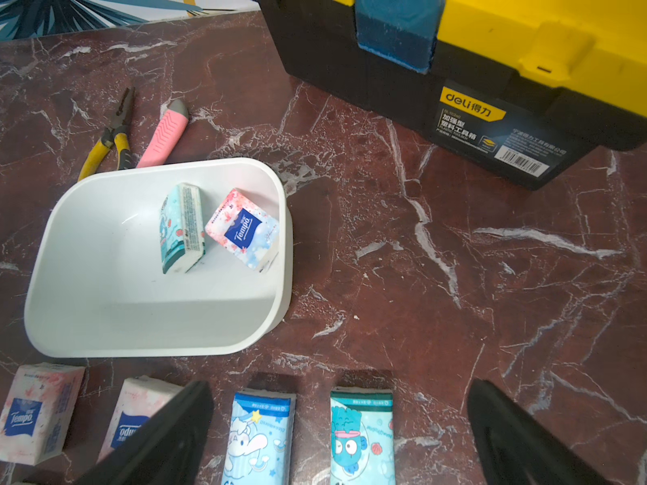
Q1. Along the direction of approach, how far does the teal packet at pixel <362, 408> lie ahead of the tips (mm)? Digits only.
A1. 81

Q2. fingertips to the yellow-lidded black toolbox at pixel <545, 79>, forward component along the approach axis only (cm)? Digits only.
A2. 12.6

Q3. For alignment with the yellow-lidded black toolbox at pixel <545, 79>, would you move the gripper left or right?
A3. right

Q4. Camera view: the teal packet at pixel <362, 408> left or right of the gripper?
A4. right

